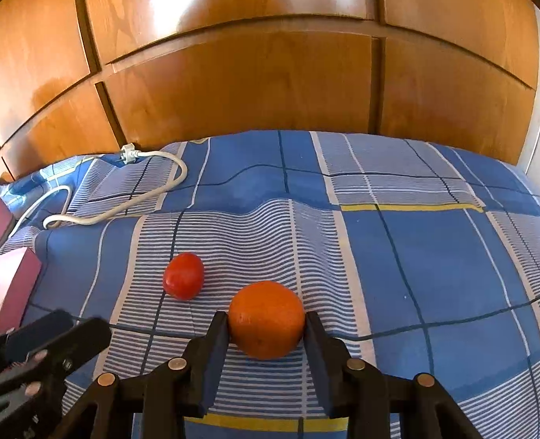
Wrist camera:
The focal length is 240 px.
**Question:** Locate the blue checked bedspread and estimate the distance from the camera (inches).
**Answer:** (448, 273), 5.4 inches

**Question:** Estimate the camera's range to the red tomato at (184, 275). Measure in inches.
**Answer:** 5.4 inches

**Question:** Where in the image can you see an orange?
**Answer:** (267, 319)

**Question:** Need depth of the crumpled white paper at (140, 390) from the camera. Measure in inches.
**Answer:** I can't spot any crumpled white paper.

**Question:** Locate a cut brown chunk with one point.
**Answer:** I don't see any cut brown chunk in this image.

